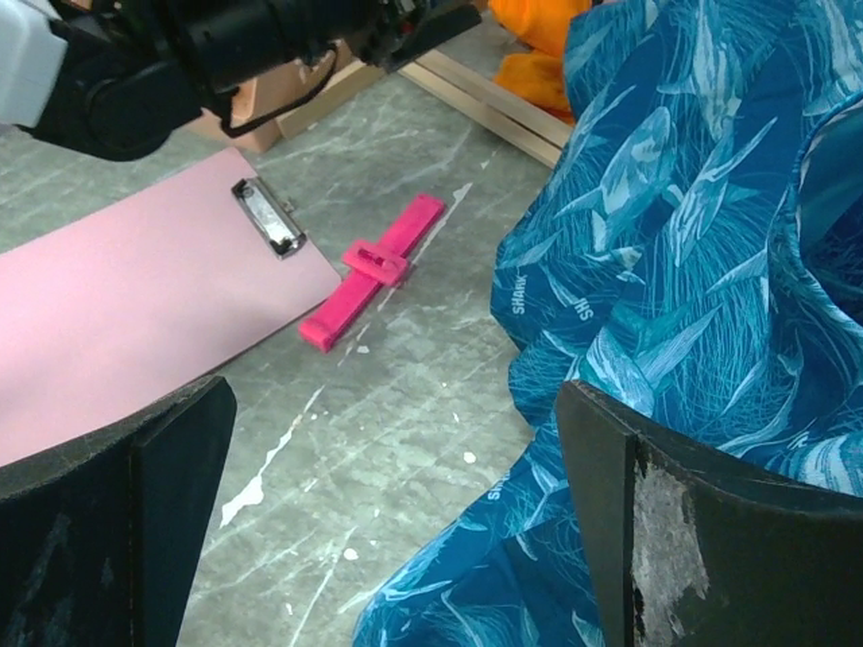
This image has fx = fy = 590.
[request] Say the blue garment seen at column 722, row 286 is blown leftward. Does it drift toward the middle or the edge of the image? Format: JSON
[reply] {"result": "the middle"}
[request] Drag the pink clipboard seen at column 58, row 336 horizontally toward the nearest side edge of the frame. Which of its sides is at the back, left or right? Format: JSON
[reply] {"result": "right"}
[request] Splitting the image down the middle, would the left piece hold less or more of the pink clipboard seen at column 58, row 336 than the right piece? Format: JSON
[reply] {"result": "more"}
